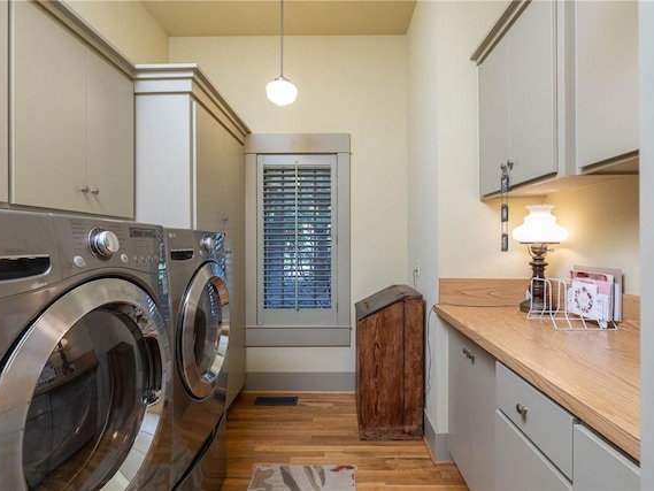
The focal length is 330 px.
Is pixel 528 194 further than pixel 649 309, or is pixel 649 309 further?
pixel 528 194

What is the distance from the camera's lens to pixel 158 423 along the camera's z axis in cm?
106

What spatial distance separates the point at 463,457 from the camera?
1.49 meters

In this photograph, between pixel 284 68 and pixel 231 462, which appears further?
pixel 284 68

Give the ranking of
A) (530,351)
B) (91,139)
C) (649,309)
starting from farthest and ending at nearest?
(91,139)
(530,351)
(649,309)

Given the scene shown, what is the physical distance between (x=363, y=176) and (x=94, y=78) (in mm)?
1799

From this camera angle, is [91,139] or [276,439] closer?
[91,139]

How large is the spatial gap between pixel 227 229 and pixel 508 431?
1.93m

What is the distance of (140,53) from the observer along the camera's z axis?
233 centimetres

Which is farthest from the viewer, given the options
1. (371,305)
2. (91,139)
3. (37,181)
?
(371,305)

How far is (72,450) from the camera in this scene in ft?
2.69

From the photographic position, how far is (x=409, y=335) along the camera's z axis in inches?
77.8

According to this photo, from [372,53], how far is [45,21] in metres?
2.13

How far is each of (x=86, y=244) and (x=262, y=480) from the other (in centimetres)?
153

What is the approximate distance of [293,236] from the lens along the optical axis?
2.70m

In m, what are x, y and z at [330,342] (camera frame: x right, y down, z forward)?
(0.03, 0.80, 2.69)

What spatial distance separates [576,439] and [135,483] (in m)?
1.15

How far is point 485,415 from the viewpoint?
125 centimetres

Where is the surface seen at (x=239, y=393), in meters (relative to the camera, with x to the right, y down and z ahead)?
(-0.69, 1.19, 2.64)

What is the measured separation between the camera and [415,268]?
2.34m

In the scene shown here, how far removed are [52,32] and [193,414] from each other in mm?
1598

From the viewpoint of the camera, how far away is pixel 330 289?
2704mm

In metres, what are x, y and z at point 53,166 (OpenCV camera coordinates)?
(-1.07, -0.31, 1.32)
